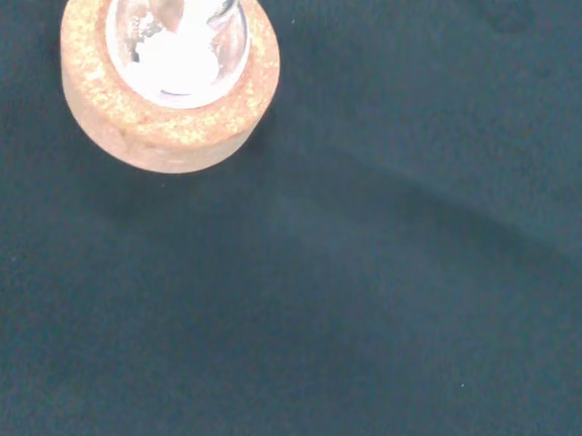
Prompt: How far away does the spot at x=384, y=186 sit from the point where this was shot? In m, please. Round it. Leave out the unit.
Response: 0.27

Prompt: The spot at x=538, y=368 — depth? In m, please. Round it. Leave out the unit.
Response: 0.27

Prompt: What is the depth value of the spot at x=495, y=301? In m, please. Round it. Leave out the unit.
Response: 0.28

